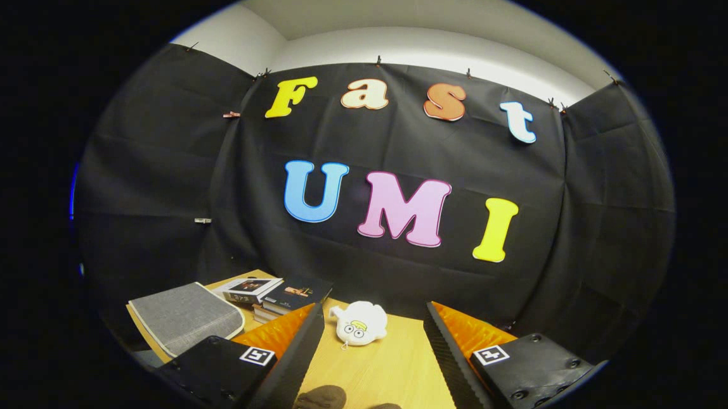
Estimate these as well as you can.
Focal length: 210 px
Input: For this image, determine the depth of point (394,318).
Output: 65.2 centimetres.
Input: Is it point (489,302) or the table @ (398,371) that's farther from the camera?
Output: Point (489,302).
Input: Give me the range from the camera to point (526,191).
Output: 68.4 centimetres.
